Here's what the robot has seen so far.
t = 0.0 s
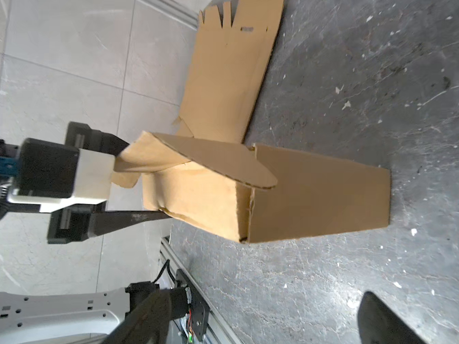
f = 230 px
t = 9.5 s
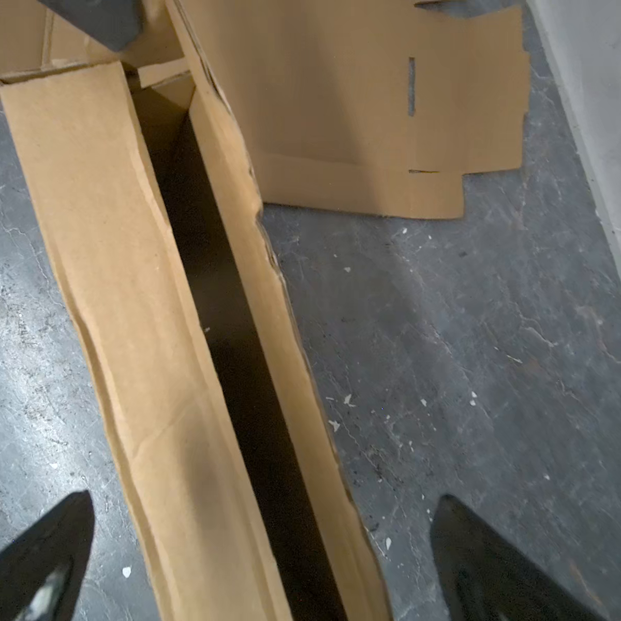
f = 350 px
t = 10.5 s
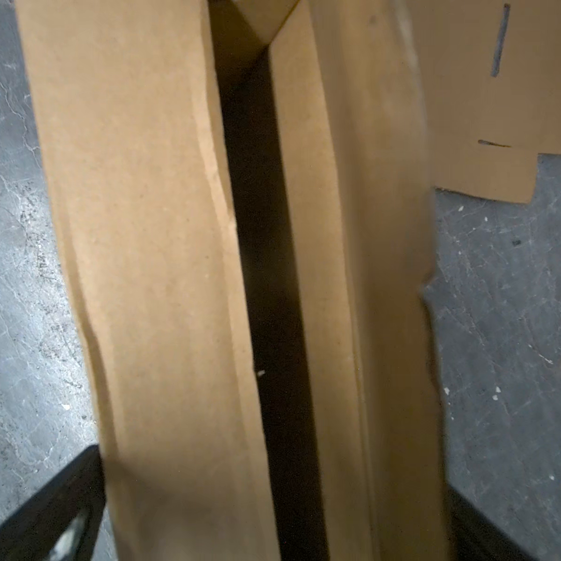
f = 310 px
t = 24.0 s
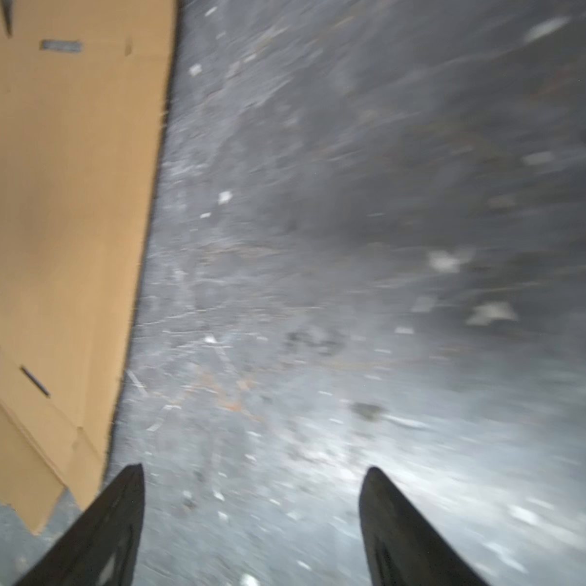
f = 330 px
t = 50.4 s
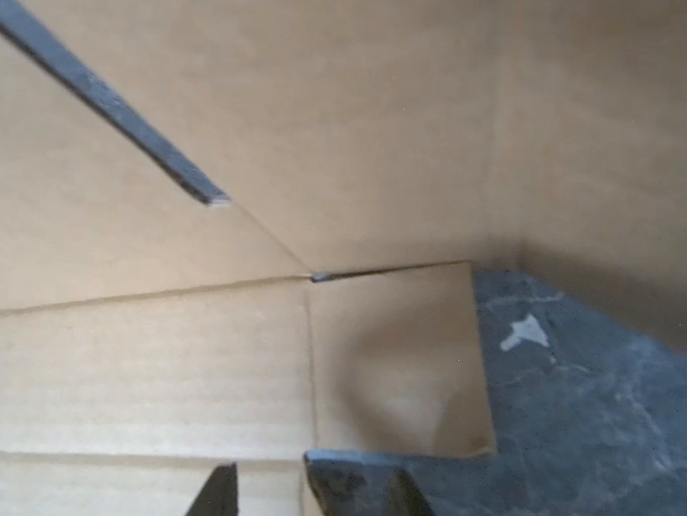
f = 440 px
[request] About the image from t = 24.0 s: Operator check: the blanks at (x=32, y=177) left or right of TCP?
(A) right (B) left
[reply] B
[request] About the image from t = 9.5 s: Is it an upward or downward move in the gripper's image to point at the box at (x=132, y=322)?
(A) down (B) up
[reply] B
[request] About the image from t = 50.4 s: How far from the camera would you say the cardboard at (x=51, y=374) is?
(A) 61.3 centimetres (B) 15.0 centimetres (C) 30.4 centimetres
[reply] B
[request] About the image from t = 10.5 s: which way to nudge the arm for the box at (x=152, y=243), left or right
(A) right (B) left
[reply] B
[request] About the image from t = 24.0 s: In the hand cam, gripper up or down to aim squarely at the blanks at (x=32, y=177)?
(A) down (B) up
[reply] B
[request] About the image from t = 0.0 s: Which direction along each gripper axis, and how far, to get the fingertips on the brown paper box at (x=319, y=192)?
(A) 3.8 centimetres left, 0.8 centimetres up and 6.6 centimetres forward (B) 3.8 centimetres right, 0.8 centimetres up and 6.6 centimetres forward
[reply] B
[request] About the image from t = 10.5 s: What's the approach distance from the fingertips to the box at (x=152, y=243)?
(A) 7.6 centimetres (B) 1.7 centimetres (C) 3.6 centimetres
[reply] B
